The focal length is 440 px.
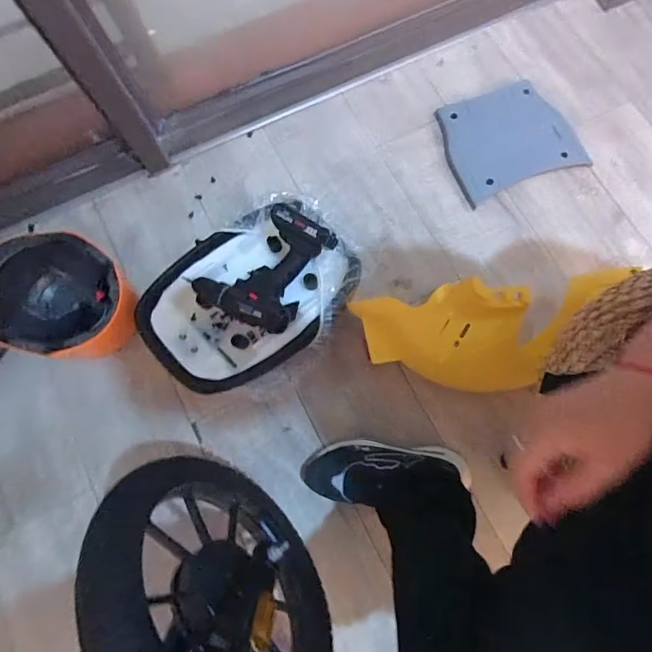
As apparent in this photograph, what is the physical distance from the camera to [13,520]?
812mm

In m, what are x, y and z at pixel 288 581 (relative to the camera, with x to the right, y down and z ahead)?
(-0.053, 0.388, 0.660)

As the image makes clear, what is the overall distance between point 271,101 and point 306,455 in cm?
77.1

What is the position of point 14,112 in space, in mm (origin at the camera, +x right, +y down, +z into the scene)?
(-651, -452, 996)

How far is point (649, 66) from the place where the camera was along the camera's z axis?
1.023 m

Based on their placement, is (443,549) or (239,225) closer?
(443,549)

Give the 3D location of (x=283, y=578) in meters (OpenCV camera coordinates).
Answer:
(-0.061, 0.383, 0.661)

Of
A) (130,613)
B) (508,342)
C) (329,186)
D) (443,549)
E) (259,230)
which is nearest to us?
(130,613)

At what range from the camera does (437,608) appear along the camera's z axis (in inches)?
19.45

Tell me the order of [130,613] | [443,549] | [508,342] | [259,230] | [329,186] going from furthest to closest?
[329,186], [259,230], [508,342], [443,549], [130,613]

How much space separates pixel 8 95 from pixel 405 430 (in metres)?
1.066

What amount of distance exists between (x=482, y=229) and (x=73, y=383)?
2.863ft

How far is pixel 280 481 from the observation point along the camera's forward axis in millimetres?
798

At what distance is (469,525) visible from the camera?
588 millimetres

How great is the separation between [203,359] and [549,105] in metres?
0.953

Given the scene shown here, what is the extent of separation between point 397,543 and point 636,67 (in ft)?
4.052

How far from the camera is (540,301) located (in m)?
0.843

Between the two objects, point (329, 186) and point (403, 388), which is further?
point (329, 186)

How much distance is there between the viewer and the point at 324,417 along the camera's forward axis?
2.665 feet

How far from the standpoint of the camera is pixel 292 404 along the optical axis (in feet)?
2.740

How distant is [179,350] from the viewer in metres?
0.748

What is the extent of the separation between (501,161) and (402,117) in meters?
0.252

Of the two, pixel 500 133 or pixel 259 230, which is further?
pixel 500 133
